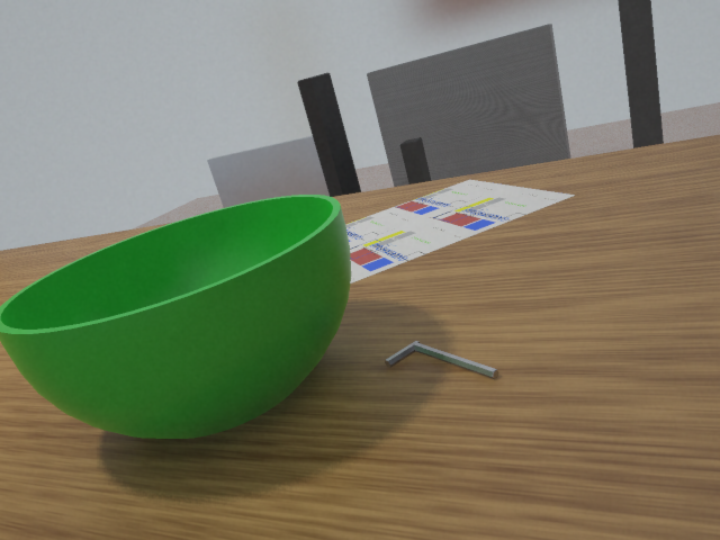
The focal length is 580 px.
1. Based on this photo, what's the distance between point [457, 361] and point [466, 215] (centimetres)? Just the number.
32.4
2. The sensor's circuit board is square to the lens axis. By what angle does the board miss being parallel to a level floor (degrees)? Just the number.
71
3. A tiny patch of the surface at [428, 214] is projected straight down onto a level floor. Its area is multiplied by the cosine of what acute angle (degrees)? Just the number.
0
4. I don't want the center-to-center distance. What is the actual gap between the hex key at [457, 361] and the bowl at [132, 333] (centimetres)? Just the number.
3.6
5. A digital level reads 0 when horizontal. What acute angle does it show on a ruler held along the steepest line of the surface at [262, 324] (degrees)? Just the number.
82
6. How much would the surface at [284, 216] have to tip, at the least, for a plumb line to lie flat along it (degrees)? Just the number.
3
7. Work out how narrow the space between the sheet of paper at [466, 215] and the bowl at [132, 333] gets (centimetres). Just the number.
6.0
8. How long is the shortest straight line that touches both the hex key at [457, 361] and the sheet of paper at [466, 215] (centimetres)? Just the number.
16.1
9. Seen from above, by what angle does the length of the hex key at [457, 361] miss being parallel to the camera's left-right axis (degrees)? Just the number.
53
